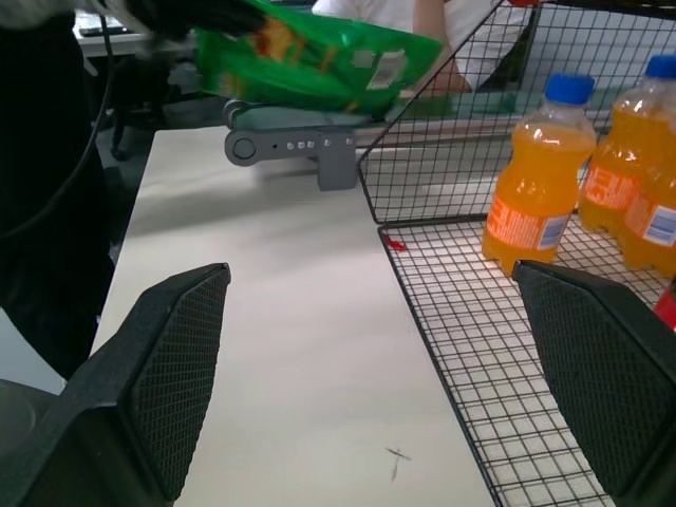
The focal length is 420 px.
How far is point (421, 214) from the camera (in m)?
0.44
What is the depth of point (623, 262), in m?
0.37
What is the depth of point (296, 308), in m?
0.32
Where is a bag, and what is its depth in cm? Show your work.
Pixel: (306, 60)
Opposite edges: (197, 37), (413, 85)
Apparent span = sqrt((413 - 197)^2 + (85 - 37)^2) = 221 px
True span ≈ 22.7 cm
Depth = focal length * true span / apparent span = 420 * 22.7 / 221 = 43.1 cm
